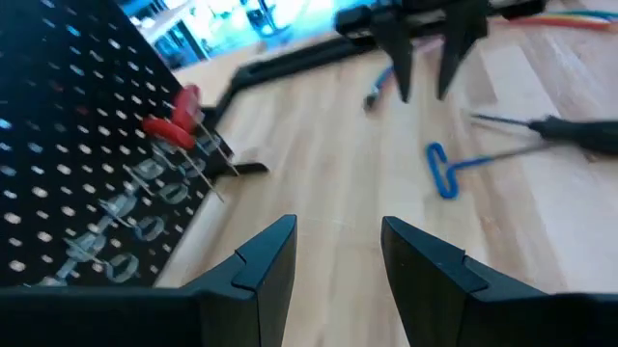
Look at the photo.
Would a leftward swipe starting at the black-handled screwdriver at pixel (593, 135), as seen by the camera, head toward the blue loop handle at pixel (435, 150)?
=> Yes
If the frame were rotated by one half-turn, where would the black-handled screwdriver at pixel (593, 135) sit relative to the blue loop handle at pixel (435, 150), right or left?
=> Left
